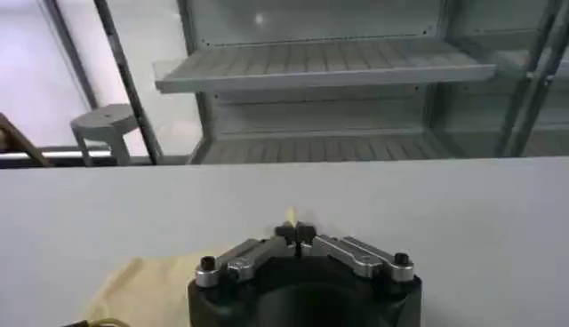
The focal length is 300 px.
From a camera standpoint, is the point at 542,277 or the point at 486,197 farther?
the point at 486,197

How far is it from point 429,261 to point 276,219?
0.114 metres

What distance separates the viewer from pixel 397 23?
1030 mm

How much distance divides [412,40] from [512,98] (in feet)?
1.364

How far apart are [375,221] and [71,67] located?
69.22 inches

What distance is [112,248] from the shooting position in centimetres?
22.0

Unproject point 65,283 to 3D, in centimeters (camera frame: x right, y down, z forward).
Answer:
(-15.0, 7.7, 19.6)

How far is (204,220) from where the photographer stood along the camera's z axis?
0.239m

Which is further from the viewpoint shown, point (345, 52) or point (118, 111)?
point (118, 111)

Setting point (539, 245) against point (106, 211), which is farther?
point (106, 211)

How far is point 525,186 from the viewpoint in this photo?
0.822 ft

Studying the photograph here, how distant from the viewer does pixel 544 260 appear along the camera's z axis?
0.187 metres

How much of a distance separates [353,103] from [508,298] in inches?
41.65

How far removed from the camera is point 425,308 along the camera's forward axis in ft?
0.545

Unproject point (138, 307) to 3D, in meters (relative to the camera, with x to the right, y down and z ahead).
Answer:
(-0.092, 0.085, 0.179)

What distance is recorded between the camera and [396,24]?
3.386 feet

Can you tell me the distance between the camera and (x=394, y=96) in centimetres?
113.4

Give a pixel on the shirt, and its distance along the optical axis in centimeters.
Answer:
[289, 216], 23.5 centimeters
